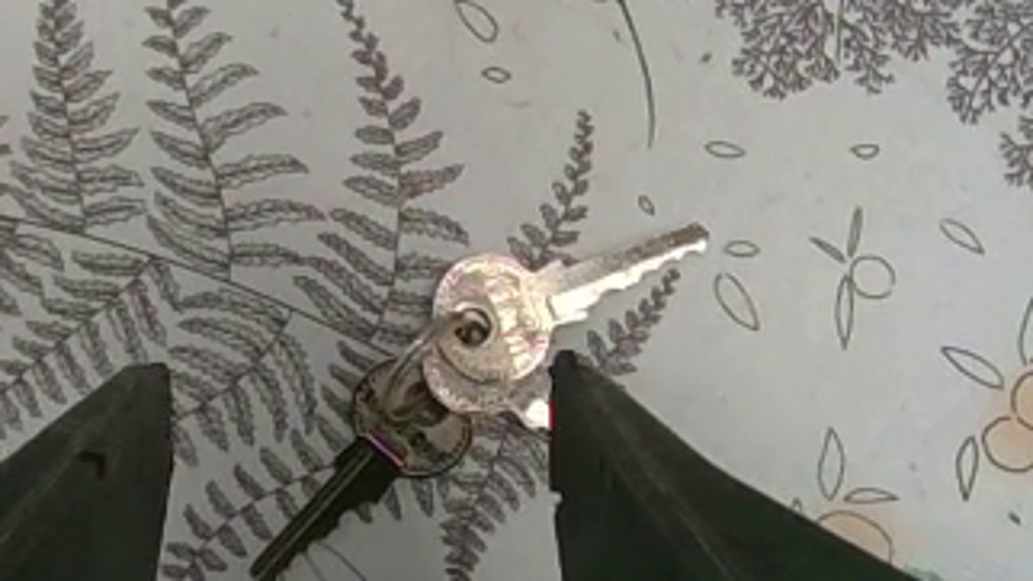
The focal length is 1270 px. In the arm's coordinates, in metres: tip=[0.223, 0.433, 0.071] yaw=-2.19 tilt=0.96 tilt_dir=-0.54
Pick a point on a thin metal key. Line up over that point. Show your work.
Thin metal key: pixel (409, 438)
Spot straight below the gripper: (394, 385)
Offset right in the image ≈ 0.003 m
Offset up in the image ≈ -0.008 m
Image right, in the arm's axes = (cos(yaw), sin(yaw)) = (cos(-2.19), sin(-2.19)) = (-0.580, -0.814)
Image up, in the arm's axes = (-sin(yaw), cos(yaw)) = (0.814, -0.580)
Move = offset right · image right + offset up · image up = 0.003 · (-0.580, -0.814) + (-0.008) · (0.814, -0.580) = (-0.008, 0.002) m
New position = tip + move = (0.223, 0.433) + (-0.008, 0.002) = (0.215, 0.435) m
Length of the move = √((-0.008)² + 0.002²) = 0.008 m
Lined up to begin with (within 0.02 m)? 0.008 < 0.02, so yes
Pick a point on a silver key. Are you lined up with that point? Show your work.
Silver key: pixel (502, 309)
Spot straight below the gripper: (394, 385)
Offset right in the image ≈ 0.017 m
Offset up in the image ≈ 0.012 m
Image right, in the arm's axes = (cos(yaw), sin(yaw)) = (cos(-2.19), sin(-2.19)) = (-0.580, -0.814)
Image up, in the arm's axes = (-sin(yaw), cos(yaw)) = (0.814, -0.580)
Move = offset right · image right + offset up · image up = 0.017 · (-0.580, -0.814) + 0.012 · (0.814, -0.580) = (0.000, -0.021) m
New position = tip + move = (0.223, 0.433) + (0.000, -0.021) = (0.223, 0.412) m
Length of the move = √(0.000² + (-0.021)²) = 0.021 m
Lined up (within 0.02 m)? 0.021 ≥ 0.02, so no
